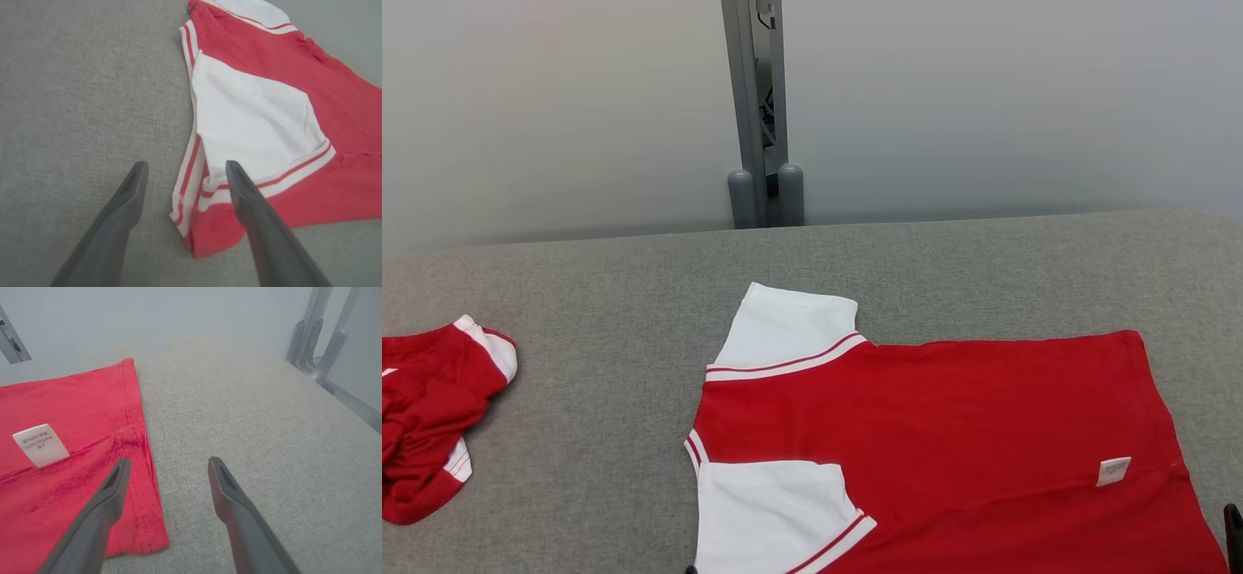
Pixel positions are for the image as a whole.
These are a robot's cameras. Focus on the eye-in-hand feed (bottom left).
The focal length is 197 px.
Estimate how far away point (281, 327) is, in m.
0.69
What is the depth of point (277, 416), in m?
0.19
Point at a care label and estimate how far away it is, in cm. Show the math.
Location: (40, 445)
Edges: (26, 455), (56, 434)
Apparent size = √((56 − 26)² + (455 − 434)²) = 37 px
Actual size ≈ 2.6 cm
Depth = focal length × actual size / apparent size = 197 × 2.6 / 37 = 13.8 cm
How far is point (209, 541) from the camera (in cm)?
12.3
